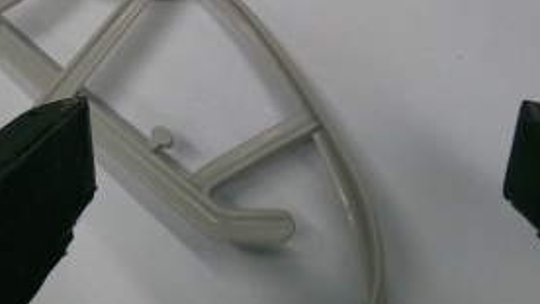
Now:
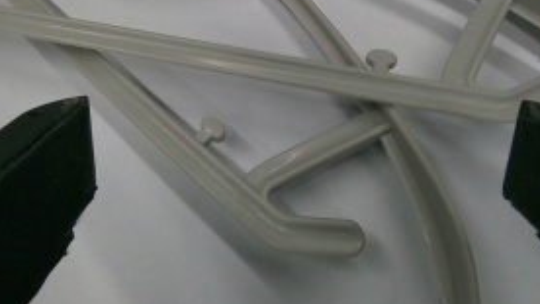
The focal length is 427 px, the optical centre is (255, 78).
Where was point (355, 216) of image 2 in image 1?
[288, 206]
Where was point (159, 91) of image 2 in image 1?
[116, 105]
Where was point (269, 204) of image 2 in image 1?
[210, 201]
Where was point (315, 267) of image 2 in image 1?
[255, 254]
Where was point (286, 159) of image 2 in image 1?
[228, 160]
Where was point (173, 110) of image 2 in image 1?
[128, 122]
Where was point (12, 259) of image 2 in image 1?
on the gripper
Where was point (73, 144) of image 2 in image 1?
on the gripper
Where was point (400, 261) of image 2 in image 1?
[329, 243]
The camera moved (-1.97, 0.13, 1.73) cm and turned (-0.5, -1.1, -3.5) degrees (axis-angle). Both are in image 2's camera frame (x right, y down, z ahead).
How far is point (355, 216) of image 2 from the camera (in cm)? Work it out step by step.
Same point in image 1: (288, 206)
Lens distortion: small
Without the rotation = (288, 206) rotated by (0.5, 1.1, 3.5) degrees = (288, 204)
Disparity in x = 288 - 355 = -67 px
Pixels from centre = 288 - 255 = 33 px
Depth = (focal length * move right - pixels from centre * move ahead) / disparity = (427 * (-1.97) - 33 * 1.73) / (-67) = (-841.19 - 57.09) / (-67) = -898.28 / (-67) = 13.4 cm
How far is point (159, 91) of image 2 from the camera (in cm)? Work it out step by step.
Same point in image 1: (116, 105)
Lens distortion: small
Without the rotation = (116, 105) rotated by (0.5, 1.1, 3.5) degrees = (124, 93)
Disparity in x = 124 - 159 = -35 px
Pixels from centre = 124 - 255 = -131 px
Depth = (focal length * move right - pixels from centre * move ahead) / disparity = (427 * (-1.97) - (-131) * 1.73) / (-35) = (-841.19 - (-226.63)) / (-35) = -614.56 / (-35) = 17.6 cm
